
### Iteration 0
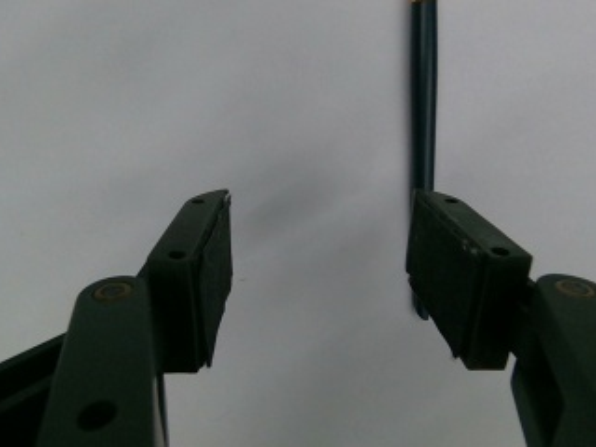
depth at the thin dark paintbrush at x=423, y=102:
13.0 centimeters.
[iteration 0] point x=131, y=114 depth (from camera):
12.7 centimeters.

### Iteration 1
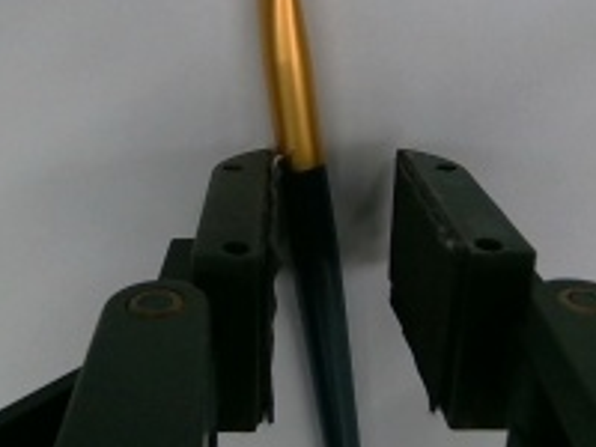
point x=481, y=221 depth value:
7.8 centimeters.
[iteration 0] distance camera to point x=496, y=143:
14.0 centimeters.
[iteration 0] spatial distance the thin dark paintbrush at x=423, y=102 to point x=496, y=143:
3.2 centimeters.
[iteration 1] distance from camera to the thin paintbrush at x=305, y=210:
10.0 centimeters.
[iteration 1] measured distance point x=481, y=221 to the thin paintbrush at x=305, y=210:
3.1 centimeters.
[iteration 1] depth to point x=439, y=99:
10.5 centimeters.
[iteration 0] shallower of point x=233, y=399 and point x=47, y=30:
Point x=47, y=30.
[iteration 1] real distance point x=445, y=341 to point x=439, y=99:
4.4 centimeters.
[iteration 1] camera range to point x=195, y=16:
9.7 centimeters.
